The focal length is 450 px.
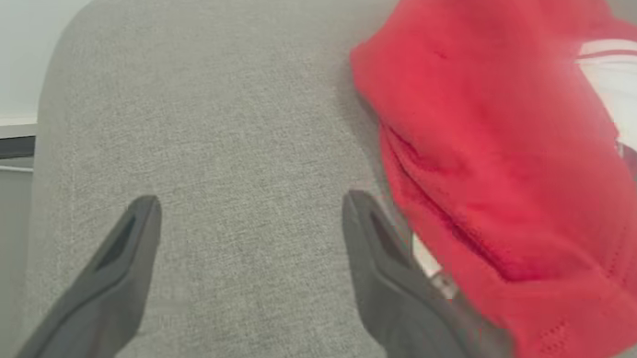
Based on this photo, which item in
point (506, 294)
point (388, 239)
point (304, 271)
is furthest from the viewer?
point (304, 271)

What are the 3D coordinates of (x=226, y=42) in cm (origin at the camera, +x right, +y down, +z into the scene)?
(-6.2, -9.2, 29.6)

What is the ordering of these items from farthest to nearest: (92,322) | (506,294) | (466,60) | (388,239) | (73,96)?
(73,96)
(466,60)
(506,294)
(388,239)
(92,322)

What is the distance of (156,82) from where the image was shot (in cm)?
26.4

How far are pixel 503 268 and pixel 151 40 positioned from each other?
0.252 metres

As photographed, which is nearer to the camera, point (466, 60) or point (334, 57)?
point (466, 60)

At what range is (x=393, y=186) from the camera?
0.214m

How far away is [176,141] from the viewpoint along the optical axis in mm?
233

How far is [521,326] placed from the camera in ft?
0.534

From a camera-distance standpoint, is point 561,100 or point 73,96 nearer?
point 561,100

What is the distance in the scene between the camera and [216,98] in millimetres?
255

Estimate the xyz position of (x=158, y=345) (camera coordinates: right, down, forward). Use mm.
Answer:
(-61, 64, 168)

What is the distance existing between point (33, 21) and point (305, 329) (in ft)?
1.715

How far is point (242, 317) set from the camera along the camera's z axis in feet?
0.576

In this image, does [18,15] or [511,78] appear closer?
[511,78]

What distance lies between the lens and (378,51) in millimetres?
243

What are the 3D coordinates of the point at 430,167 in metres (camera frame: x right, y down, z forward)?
(0.047, -0.005, 0.206)

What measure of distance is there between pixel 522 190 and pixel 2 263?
0.586m

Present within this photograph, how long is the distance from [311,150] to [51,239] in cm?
14.1

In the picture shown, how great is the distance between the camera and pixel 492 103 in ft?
0.687

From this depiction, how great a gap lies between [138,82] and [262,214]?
12.9 centimetres

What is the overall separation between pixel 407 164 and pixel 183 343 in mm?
121

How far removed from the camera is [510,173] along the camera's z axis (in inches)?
7.72
